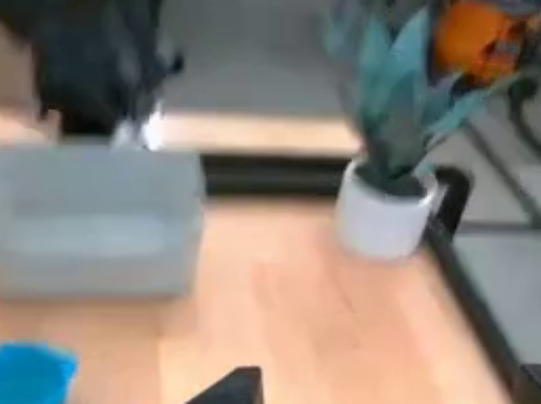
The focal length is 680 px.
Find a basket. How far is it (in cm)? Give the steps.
Position in the image: (85, 219)
Endpoints: (85, 139), (85, 295)
Size in pixels = 295 - 139 = 156 px
True size ≈ 14.4 cm
Distance from the camera = focal length × true size / size in pixels = 680 × 14.4 / 156 = 62.8 cm
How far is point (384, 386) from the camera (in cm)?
59.0
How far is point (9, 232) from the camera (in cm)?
63.1
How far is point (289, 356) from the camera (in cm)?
59.5
